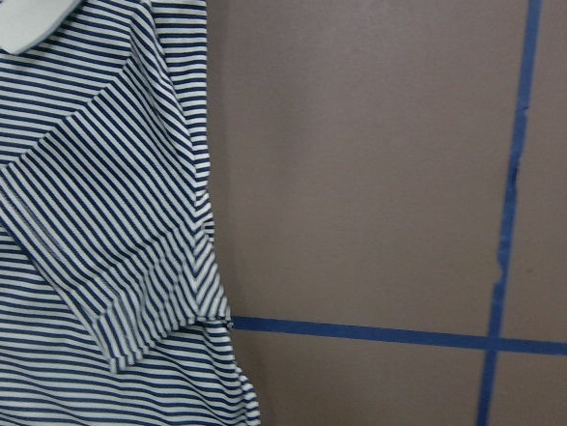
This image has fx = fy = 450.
Prompt: How far from point (240, 173) is point (440, 204)?
A. 5.9 in
B. 3.0 in
Response: A. 5.9 in

Prompt: Compute the depth of point (126, 46) in camera coordinates.
A. 12.2 in
B. 8.5 in
Response: A. 12.2 in

Prompt: How far back from the lens is point (105, 324)?
A. 25.2 in
B. 17.4 in
C. 12.0 in
Response: C. 12.0 in

Prompt: Give an estimate of the distance between point (126, 46) and point (498, 75).
A. 15.8 in
B. 7.2 in
C. 10.6 in
D. 23.4 in
Response: C. 10.6 in

Prompt: Find the depth of point (26, 287).
A. 6.4 in
B. 12.1 in
Response: B. 12.1 in

Prompt: What's the range from the camera to point (498, 75)?
A. 51.2 in
B. 25.8 in
C. 13.0 in
Response: C. 13.0 in

